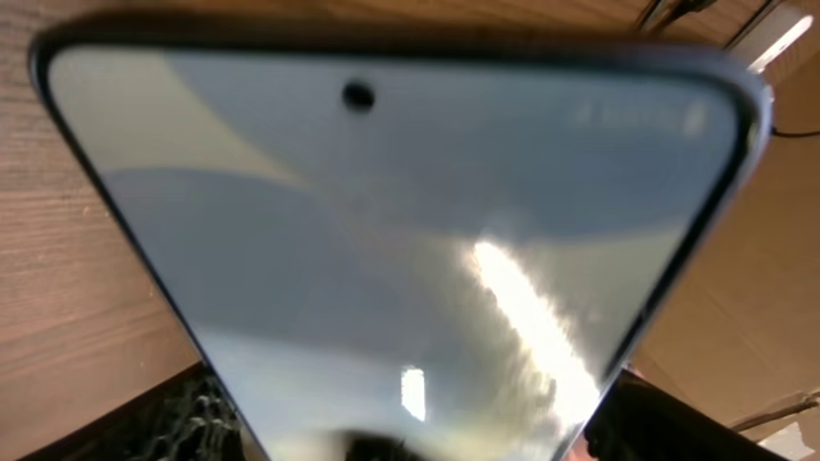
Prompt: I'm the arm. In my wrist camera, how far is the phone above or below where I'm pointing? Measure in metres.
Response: 0.045m up

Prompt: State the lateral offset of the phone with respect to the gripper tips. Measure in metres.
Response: 0.002m right

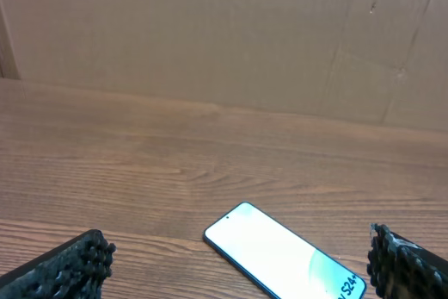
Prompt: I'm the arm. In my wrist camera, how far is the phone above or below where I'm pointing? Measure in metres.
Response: 0.156m down

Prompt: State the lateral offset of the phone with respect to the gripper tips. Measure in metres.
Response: 0.048m right

